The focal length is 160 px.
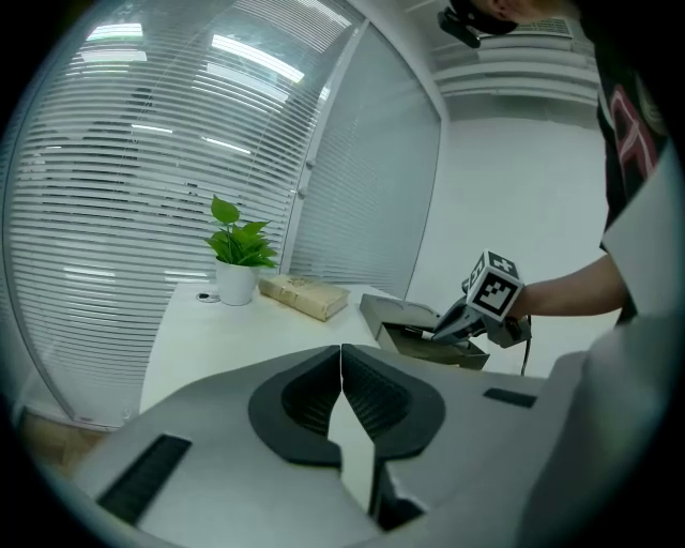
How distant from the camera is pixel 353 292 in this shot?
0.676 meters

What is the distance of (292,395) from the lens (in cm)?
6.0

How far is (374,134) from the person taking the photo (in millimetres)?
643

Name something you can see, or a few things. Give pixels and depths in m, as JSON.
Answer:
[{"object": "small white pot", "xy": [234, 284], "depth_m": 0.302}]

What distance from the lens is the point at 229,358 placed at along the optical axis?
0.181 metres

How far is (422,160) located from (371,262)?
0.895 metres

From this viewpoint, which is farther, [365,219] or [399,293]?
[399,293]

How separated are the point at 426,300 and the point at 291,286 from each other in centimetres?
120.5

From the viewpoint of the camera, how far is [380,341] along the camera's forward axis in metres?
0.308

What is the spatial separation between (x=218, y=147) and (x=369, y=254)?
0.768 meters

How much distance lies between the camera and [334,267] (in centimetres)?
71.1

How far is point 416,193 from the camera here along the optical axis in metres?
1.037

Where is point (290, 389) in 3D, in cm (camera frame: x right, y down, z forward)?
(-2.3, 5.2, 6.0)

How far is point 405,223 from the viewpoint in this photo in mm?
1020

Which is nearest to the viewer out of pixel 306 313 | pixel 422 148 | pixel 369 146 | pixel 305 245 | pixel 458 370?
pixel 458 370

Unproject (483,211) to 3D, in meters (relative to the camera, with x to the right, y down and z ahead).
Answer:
(1.132, -0.479, 1.002)

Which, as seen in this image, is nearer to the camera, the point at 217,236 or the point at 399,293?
the point at 217,236

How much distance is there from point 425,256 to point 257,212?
1269mm
